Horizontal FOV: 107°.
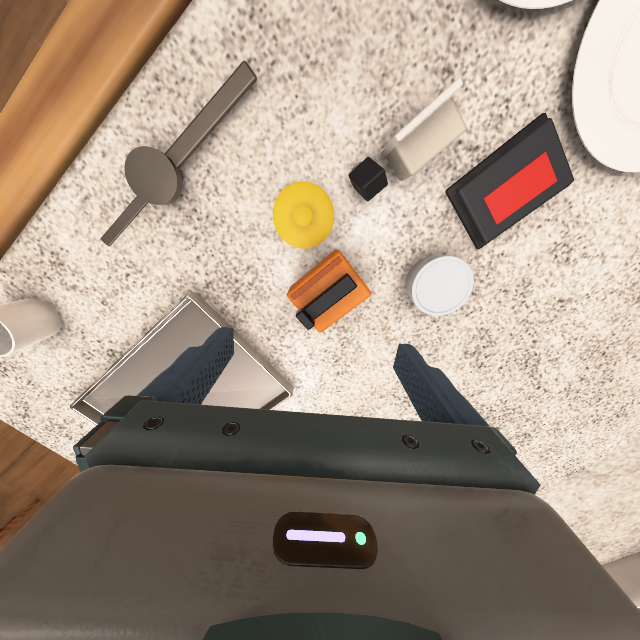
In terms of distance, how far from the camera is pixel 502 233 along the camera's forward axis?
14.85 inches

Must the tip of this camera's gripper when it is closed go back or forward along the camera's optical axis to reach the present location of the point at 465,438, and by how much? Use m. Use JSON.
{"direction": "back", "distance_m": 0.092}

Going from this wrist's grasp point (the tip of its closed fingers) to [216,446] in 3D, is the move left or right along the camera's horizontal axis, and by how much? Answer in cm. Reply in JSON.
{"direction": "left", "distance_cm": 2.3}

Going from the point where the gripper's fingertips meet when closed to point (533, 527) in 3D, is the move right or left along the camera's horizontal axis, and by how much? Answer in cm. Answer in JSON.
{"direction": "right", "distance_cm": 4.7}

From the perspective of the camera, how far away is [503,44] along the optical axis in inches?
11.69

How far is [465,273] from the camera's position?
1.153 ft

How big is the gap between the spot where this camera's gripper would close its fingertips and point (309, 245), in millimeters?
252

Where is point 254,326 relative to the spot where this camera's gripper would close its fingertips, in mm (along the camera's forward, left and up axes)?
(269, 117, 8)

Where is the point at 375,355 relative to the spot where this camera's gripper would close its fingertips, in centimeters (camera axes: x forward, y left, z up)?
(29.2, -10.9, -4.9)

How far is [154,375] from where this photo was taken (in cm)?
46.4

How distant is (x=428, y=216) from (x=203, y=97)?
353 millimetres

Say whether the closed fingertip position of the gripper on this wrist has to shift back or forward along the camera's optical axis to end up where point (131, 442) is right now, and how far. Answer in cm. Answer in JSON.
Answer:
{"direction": "back", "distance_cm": 10.4}

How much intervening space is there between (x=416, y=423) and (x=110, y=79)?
0.501m

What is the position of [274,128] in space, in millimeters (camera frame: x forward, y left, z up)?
(326, 63, 264)

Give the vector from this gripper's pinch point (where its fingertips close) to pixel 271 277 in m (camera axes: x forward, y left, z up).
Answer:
(0.237, 0.079, 0.091)

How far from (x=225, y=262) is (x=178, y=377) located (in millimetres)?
326

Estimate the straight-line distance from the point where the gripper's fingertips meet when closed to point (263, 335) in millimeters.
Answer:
294

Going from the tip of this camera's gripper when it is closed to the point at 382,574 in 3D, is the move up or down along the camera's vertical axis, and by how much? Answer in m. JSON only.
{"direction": "down", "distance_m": 0.023}

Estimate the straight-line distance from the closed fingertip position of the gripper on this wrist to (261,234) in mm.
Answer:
278

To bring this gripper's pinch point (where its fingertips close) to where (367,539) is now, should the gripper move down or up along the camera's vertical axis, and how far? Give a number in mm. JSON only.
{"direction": "down", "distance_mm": 21}
